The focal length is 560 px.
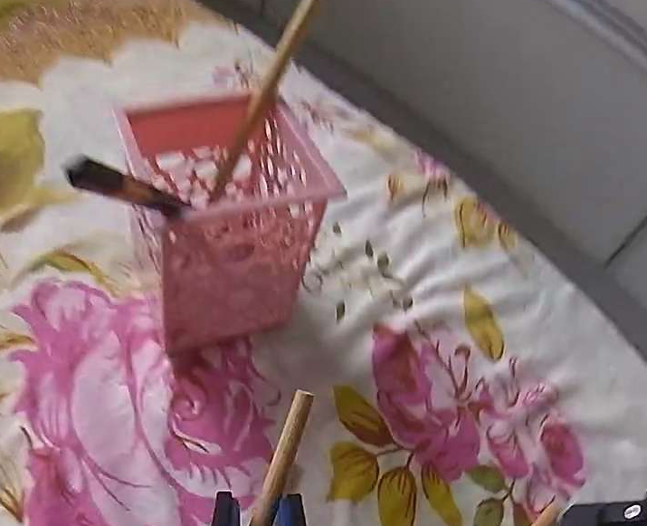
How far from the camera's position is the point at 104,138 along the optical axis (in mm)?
352

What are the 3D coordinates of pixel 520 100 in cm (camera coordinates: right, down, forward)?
(28.0, -23.8, 74.0)

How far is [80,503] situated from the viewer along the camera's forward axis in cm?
20.8

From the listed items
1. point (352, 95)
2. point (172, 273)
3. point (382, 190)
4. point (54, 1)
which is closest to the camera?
point (172, 273)

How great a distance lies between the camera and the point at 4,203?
0.299 meters

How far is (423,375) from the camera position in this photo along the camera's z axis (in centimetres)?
29.5

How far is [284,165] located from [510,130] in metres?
0.621

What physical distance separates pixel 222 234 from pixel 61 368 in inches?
4.41

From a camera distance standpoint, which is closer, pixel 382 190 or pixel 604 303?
pixel 382 190

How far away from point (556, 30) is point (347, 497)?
2.154 ft

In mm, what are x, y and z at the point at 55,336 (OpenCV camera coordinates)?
(-134, 33, 256)

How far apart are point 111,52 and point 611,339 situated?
436 mm

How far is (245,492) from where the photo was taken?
231mm

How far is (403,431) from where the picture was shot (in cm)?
27.1

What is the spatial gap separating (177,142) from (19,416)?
0.146 meters

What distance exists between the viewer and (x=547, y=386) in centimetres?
31.1

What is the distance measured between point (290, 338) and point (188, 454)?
0.083 meters

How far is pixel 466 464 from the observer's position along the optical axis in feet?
0.876

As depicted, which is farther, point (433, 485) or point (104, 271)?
point (104, 271)

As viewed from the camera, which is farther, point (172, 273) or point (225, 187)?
point (225, 187)

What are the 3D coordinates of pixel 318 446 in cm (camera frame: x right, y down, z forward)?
(-0.1, 8.6, 25.4)

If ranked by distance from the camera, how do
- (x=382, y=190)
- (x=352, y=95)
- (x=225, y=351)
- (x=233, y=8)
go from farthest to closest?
1. (x=233, y=8)
2. (x=352, y=95)
3. (x=382, y=190)
4. (x=225, y=351)

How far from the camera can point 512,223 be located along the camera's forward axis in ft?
2.802
